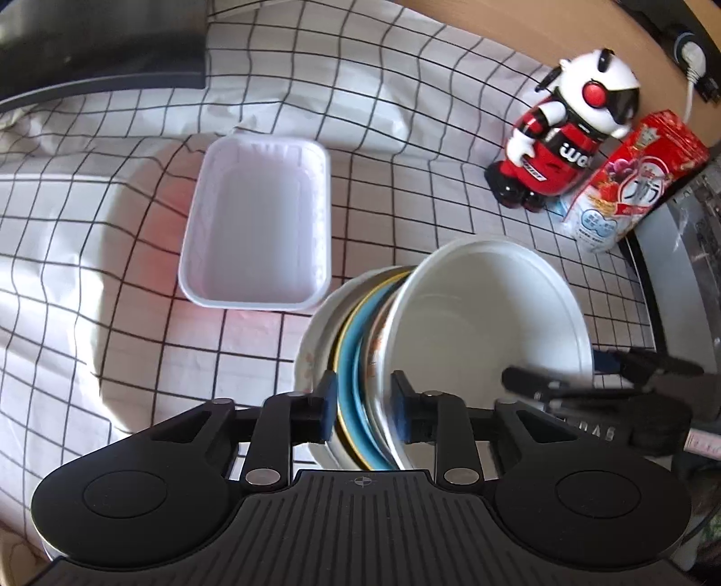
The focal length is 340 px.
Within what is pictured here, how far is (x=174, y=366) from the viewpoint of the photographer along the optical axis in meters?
0.232

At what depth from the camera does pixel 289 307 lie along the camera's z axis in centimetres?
24.7

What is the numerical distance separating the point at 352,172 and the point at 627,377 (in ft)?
1.070

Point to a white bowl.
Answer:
(491, 325)

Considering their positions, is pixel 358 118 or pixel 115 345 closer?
pixel 115 345

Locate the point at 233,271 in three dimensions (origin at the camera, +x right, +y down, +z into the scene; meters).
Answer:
(-0.109, -0.022, 0.273)

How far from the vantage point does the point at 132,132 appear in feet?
0.953

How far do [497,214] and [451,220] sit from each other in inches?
2.96

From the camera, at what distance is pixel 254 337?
258 mm

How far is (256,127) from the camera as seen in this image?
0.312 m

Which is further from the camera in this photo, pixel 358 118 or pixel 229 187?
pixel 358 118

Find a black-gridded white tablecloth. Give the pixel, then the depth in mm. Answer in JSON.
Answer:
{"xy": [113, 293], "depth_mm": 211}

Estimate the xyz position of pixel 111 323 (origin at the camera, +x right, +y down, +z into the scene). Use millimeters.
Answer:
(-193, 20, 207)

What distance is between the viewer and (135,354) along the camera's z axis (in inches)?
8.58

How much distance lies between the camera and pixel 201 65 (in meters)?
0.214

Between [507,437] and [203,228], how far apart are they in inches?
11.10

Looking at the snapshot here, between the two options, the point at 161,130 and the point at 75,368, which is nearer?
the point at 75,368

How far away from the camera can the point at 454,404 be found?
91 mm

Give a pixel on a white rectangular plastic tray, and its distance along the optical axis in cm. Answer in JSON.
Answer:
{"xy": [257, 226], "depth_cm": 29.5}

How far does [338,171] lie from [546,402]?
0.967 ft
